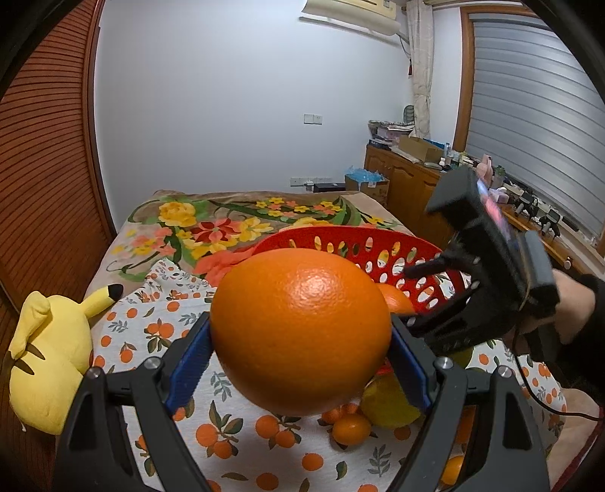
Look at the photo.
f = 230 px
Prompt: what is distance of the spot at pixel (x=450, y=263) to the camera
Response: The camera is 0.20 m from the spot at pixel (x=450, y=263).

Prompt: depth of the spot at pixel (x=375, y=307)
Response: Close to 0.09 m.

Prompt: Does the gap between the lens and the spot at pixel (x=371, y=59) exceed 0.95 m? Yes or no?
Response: Yes.

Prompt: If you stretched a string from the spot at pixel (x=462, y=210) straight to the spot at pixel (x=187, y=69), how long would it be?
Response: Roughly 2.05 m in a straight line.

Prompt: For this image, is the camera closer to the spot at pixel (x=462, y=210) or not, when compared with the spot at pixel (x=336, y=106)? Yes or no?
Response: Yes.

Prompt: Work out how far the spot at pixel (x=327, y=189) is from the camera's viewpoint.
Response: Somewhere near 2.12 m.

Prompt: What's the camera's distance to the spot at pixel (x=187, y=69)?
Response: Around 1.24 m.

